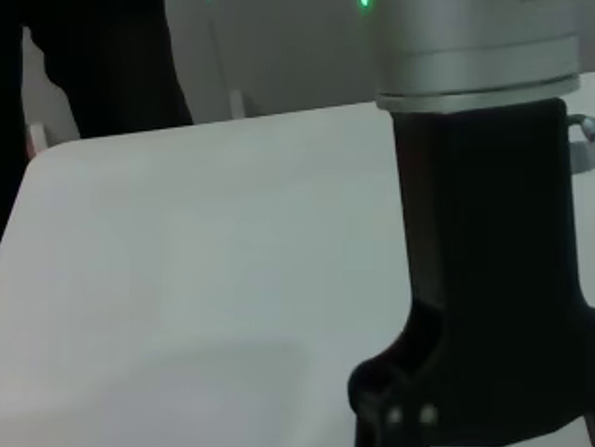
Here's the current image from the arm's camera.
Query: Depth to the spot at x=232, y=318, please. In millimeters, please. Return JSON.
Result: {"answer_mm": 594}
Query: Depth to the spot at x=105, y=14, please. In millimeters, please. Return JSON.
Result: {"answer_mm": 1339}
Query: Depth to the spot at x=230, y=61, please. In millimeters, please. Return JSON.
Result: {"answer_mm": 2033}
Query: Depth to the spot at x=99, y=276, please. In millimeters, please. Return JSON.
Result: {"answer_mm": 642}
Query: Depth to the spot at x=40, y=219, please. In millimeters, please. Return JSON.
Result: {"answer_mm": 702}
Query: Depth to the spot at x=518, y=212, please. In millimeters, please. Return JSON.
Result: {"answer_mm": 294}
